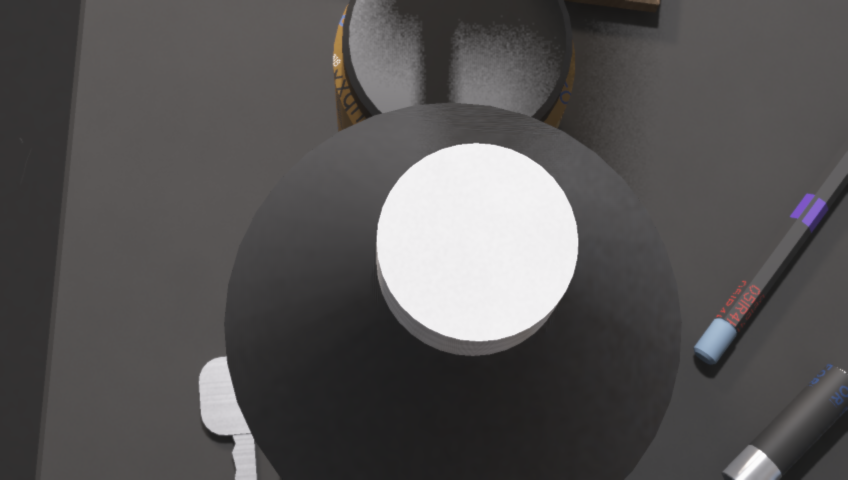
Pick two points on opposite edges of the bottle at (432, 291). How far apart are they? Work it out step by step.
Physical size: about 8.6 cm
Edge pixels: (228, 291), (677, 291)
Size in pixels = 677 - 228 = 449 px
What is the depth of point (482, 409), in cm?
29.5
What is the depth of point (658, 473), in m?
0.57
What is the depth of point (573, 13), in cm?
59.9
